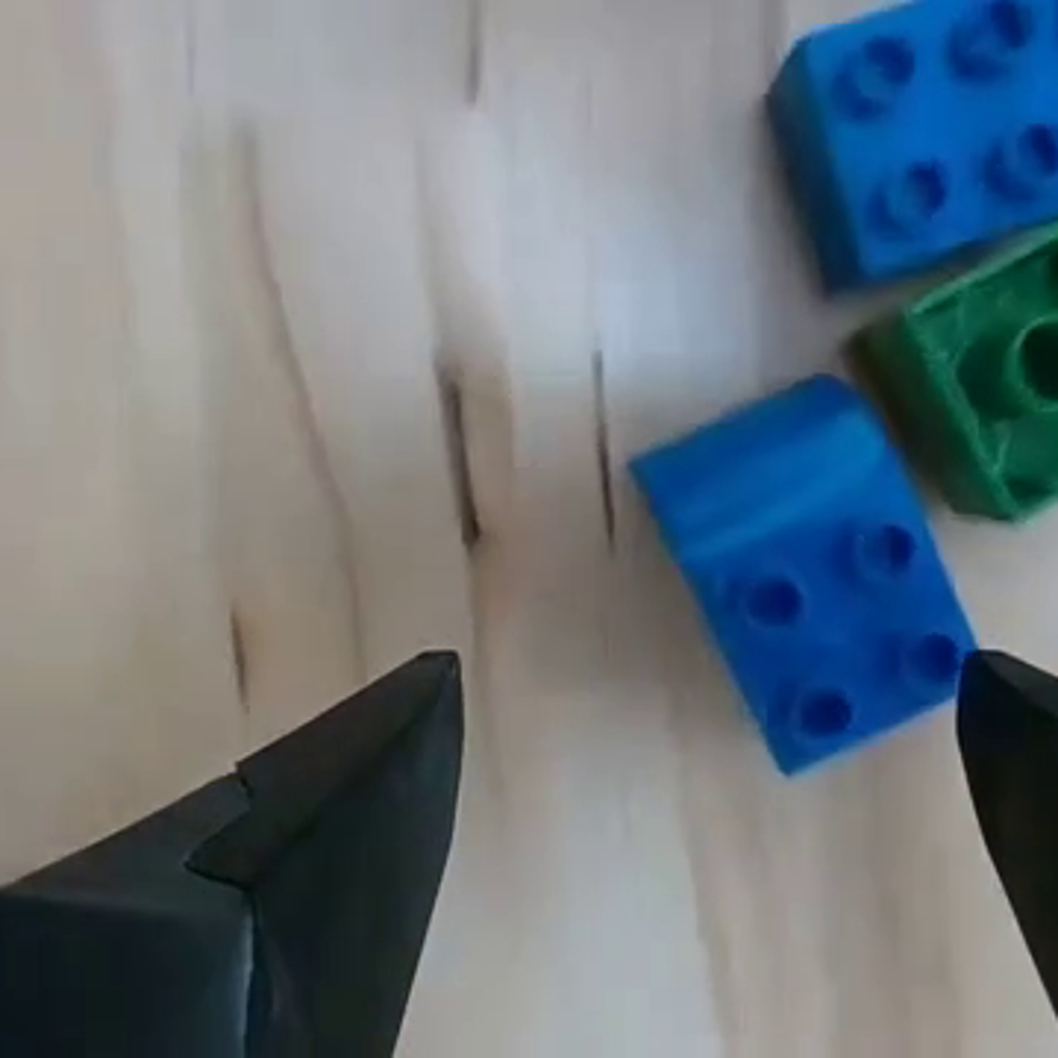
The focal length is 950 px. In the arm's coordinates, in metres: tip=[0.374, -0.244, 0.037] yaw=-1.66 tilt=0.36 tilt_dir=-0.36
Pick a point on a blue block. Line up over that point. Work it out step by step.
Blue block: pixel (977, 116)
Going straight down, the gripper lands at: (663, 652)
Gap right in the image ≈ 0.037 m
Gap up in the image ≈ 0.073 m
Image right, in the arm's axes = (cos(yaw), sin(yaw)) = (cos(-1.66), sin(-1.66)) = (-0.089, -0.996)
Image up, in the arm's axes = (-sin(yaw), cos(yaw)) = (0.996, -0.089)
Move = gap right * image right + gap up * image up = 0.037 * (-0.089, -0.996) + 0.073 * (0.996, -0.089) = (0.069, -0.043) m
Goal = tip + move = (0.374, -0.244) + (0.069, -0.043) = (0.443, -0.287) m
Distance to move = sqrt(0.069^2 + (-0.043)^2) = 0.081 m
Already lined up (within 0.02 m)? 0.081 >= 0.02, so no
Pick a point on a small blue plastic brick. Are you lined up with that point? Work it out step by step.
Small blue plastic brick: pixel (783, 498)
Going straight down, the gripper lands at: (663, 652)
Gap right in the image ≈ 0.012 m
Gap up in the image ≈ 0.023 m
Image right, in the arm's axes = (cos(yaw), sin(yaw)) = (cos(-1.66), sin(-1.66)) = (-0.089, -0.996)
Image up, in the arm's axes = (-sin(yaw), cos(yaw)) = (0.996, -0.089)
Move = gap right * image right + gap up * image up = 0.012 * (-0.089, -0.996) + 0.023 * (0.996, -0.089) = (0.022, -0.014) m
Goal = tip + move = (0.374, -0.244) + (0.022, -0.014) = (0.396, -0.258) m
Distance to move = sqrt(0.022^2 + (-0.014)^2) = 0.026 m
Lined up (within 0.02 m)? 0.026 >= 0.02, so no
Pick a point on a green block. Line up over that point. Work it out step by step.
Green block: pixel (1030, 368)
Going straight down, the gripper lands at: (663, 652)
Gap right in the image ≈ 0.046 m
Gap up in the image ≈ 0.040 m
Image right, in the arm's axes = (cos(yaw), sin(yaw)) = (cos(-1.66), sin(-1.66)) = (-0.089, -0.996)
Image up, in the arm's axes = (-sin(yaw), cos(yaw)) = (0.996, -0.089)
Move = gap right * image right + gap up * image up = 0.046 * (-0.089, -0.996) + 0.040 * (0.996, -0.089) = (0.036, -0.049) m
Goal = tip + move = (0.374, -0.244) + (0.036, -0.049) = (0.410, -0.293) m
Distance to move = sqrt(0.036^2 + (-0.049)^2) = 0.061 m
Already lined up (within 0.02 m)? 0.061 >= 0.02, so no
